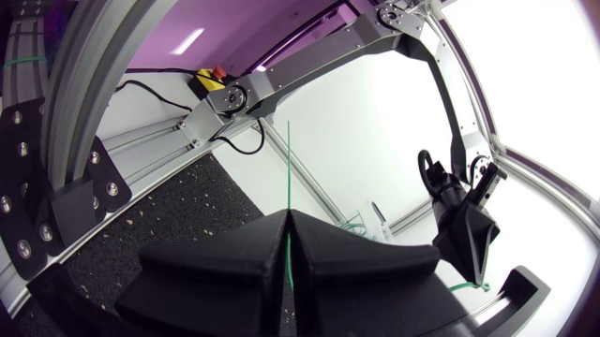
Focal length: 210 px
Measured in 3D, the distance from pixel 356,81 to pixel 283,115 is 284 millimeters.
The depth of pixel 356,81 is 678 millimeters.
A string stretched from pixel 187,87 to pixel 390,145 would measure 696 millimeters.
